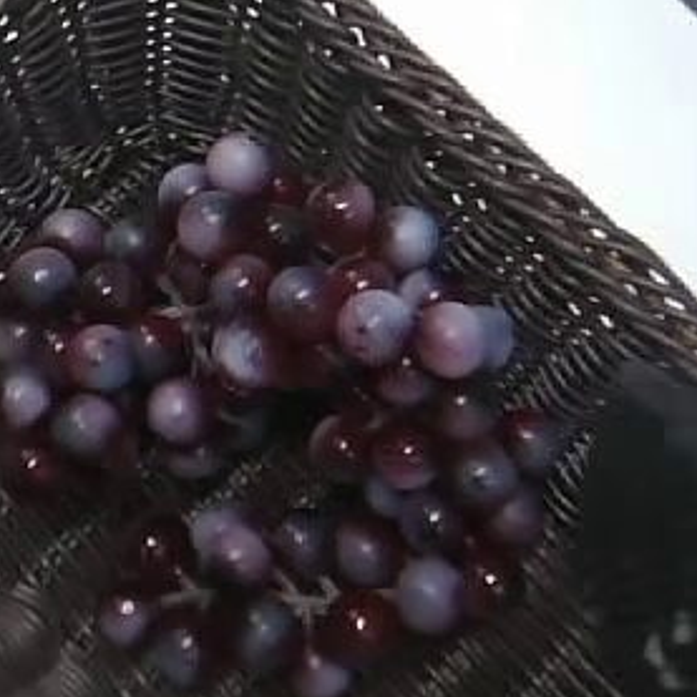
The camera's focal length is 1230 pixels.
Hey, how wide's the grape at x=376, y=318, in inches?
0.7 in.

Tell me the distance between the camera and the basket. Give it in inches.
13.9 in.

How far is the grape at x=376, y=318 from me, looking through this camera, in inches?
11.6 in.

